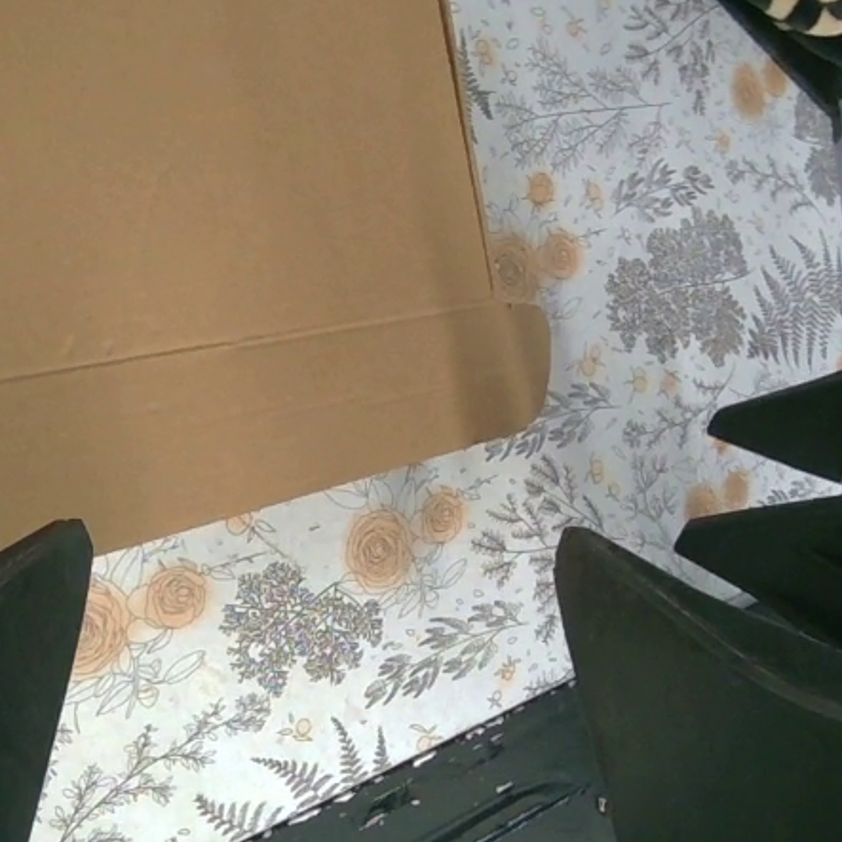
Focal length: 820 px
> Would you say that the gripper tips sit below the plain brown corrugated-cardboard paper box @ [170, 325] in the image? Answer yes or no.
Yes.
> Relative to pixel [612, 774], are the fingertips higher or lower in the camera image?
The fingertips are higher in the camera image.
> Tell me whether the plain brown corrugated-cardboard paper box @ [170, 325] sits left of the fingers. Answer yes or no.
Yes.
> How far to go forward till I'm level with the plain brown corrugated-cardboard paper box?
13.0 cm along the approach axis.
